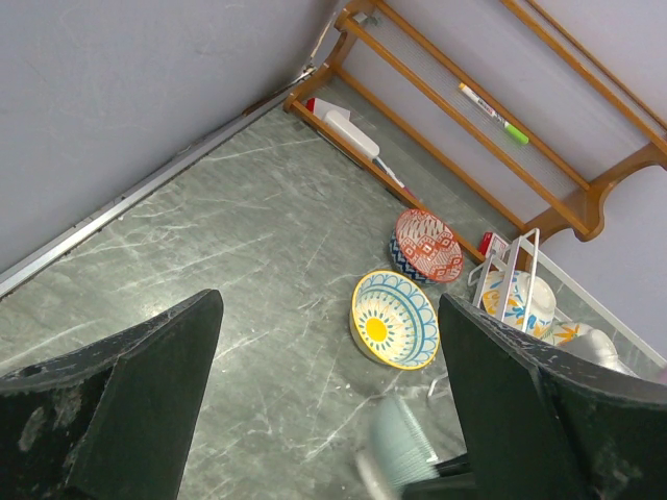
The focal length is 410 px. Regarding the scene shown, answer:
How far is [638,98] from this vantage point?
58.8cm

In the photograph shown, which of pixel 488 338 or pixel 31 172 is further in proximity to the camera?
pixel 31 172

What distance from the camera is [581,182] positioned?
0.686m

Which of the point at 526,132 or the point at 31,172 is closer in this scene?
the point at 31,172

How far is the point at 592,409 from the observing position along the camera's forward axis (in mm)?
61

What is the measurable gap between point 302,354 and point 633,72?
602 millimetres

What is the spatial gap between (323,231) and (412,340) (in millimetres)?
185

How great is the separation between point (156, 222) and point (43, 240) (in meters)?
0.106

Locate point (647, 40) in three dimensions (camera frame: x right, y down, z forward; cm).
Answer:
(42.5, -28.7, 54.5)

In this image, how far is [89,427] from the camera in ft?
0.236

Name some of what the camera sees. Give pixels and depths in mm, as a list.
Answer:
- reddish bowl (427, 243): 619 mm
- yellow-blue bowl (393, 319): 524 mm

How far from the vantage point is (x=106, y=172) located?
0.413 meters

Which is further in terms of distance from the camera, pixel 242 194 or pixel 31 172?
pixel 242 194

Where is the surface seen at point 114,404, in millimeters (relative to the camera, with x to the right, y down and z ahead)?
(-43, 30, 80)

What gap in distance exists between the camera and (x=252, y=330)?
44.1 centimetres

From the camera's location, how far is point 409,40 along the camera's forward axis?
65.9 cm

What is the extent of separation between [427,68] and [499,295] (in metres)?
0.388

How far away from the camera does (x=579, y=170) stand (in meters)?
0.690
